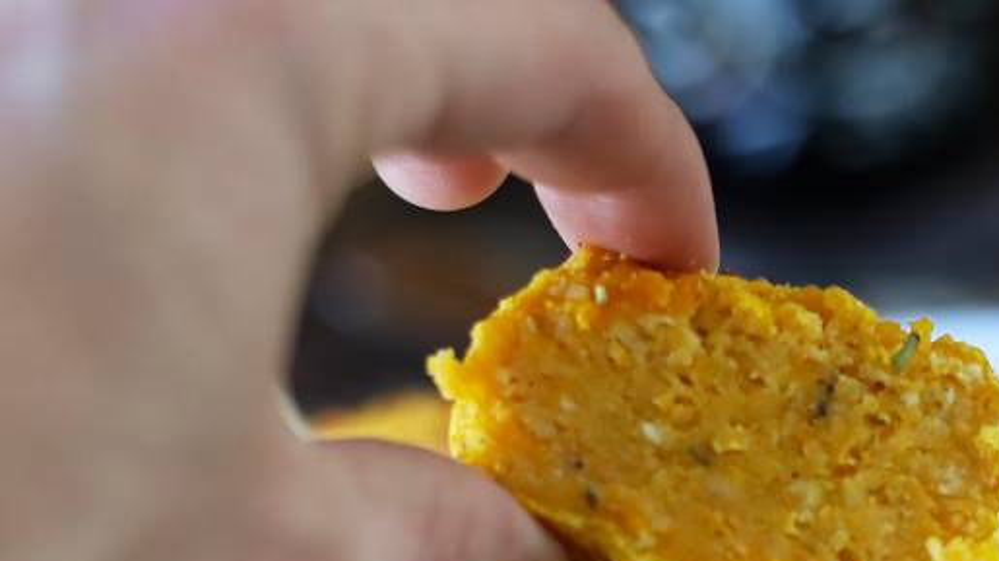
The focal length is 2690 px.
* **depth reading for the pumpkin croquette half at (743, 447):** 0.243 m
